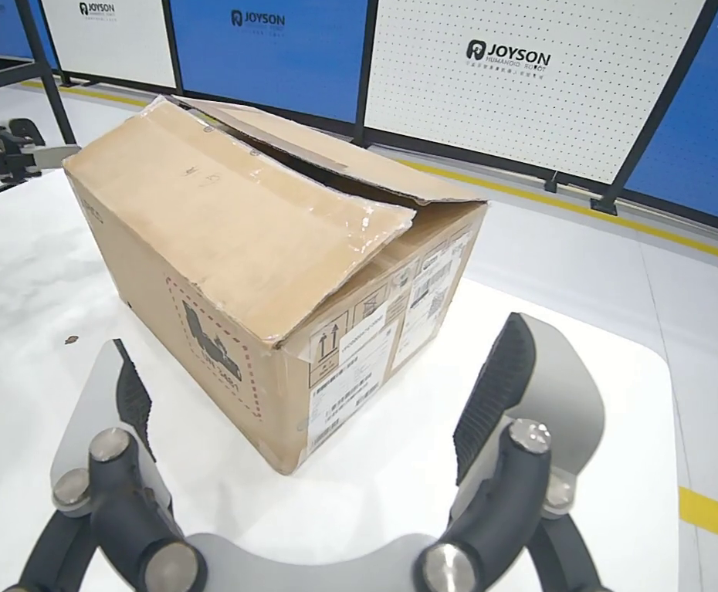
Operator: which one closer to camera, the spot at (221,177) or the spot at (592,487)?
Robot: the spot at (221,177)
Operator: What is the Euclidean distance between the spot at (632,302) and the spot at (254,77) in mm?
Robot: 2608mm
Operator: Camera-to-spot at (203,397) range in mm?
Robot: 336mm
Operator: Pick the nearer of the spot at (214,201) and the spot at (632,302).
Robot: the spot at (214,201)
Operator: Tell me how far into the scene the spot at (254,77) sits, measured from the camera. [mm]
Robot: 2546mm
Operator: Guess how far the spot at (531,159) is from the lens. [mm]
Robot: 2206mm
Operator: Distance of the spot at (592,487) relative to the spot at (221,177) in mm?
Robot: 393mm
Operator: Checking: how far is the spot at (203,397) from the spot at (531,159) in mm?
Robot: 2356mm
